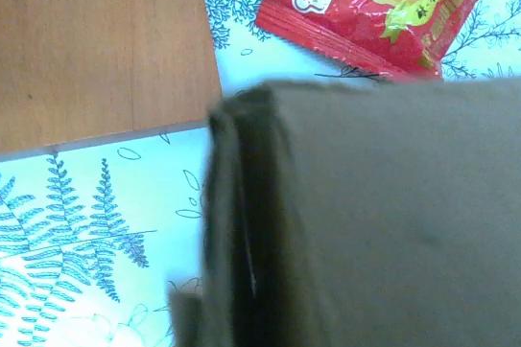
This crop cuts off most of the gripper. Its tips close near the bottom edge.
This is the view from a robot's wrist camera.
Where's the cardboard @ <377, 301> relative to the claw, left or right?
Right.

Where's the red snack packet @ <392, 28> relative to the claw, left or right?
Right.

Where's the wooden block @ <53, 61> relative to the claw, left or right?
Left.

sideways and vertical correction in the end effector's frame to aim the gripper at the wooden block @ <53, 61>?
Left by 7.5 cm / up by 6.1 cm.

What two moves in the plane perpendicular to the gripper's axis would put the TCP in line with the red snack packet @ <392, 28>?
Right by 5.4 cm / up by 7.2 cm.

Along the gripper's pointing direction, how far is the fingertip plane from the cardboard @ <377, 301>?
3.2 cm.

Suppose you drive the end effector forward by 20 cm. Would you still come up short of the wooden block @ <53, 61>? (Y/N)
N.

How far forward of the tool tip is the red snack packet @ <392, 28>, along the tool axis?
9.5 cm.

